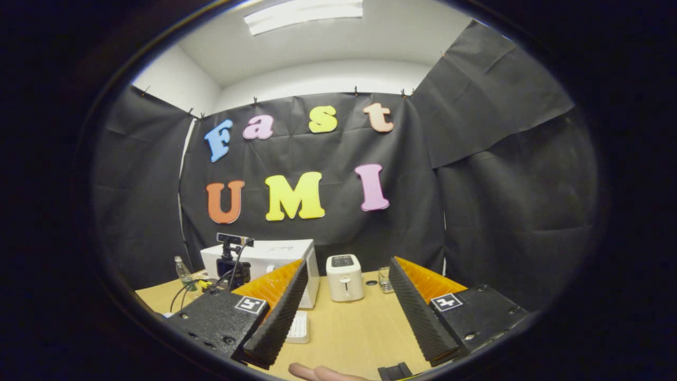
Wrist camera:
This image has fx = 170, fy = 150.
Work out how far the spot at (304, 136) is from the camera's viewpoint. 40.5 inches.
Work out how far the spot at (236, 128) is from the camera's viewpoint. 39.4 inches.
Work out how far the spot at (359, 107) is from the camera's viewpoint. 42.3 inches.
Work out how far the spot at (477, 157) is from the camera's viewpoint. 23.9 inches.
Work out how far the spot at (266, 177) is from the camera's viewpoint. 38.4 inches.
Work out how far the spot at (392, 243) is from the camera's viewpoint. 36.9 inches.
